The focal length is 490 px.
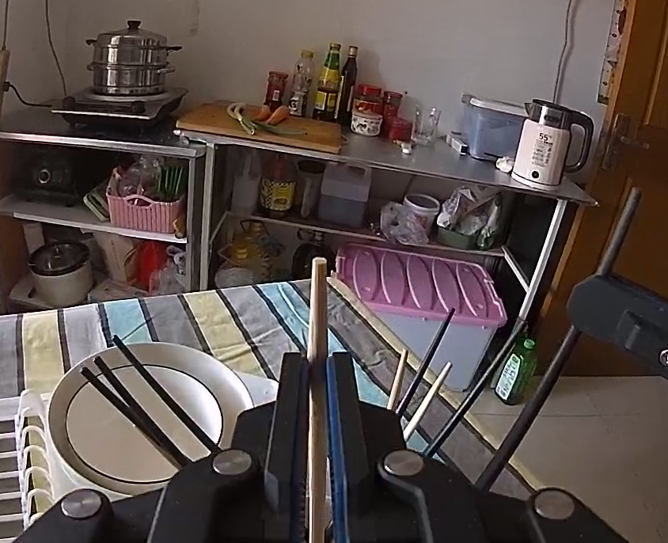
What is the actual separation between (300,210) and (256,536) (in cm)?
159.8

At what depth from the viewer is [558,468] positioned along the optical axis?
132.1 centimetres

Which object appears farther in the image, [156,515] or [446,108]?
[446,108]

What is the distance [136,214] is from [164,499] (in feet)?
4.401

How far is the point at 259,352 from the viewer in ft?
1.737

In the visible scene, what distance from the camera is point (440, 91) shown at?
1.567 m

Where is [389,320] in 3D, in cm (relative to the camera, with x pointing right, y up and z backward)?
(16.2, -14.5, -141.1)

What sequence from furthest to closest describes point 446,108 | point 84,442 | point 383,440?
point 446,108
point 84,442
point 383,440

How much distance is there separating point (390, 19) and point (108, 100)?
940 millimetres

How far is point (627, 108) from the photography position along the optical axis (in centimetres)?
122.7

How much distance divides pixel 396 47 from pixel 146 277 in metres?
1.164

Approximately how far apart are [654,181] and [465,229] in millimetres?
693

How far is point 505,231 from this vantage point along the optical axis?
5.507 feet

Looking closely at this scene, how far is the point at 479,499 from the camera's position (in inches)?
2.90

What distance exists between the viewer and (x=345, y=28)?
1.480 metres

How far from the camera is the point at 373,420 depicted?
9.6 centimetres

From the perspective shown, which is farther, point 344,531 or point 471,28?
point 471,28

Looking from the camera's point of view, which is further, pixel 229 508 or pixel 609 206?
pixel 609 206

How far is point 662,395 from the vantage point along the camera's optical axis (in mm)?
1671

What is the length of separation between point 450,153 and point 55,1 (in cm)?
144.8

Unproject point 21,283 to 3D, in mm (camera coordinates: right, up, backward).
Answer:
(-1109, -60, -1479)

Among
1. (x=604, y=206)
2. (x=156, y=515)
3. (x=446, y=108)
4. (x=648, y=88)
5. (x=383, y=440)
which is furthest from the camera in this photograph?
(x=446, y=108)

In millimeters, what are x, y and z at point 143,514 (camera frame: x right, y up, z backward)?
(-32, -42, -71)
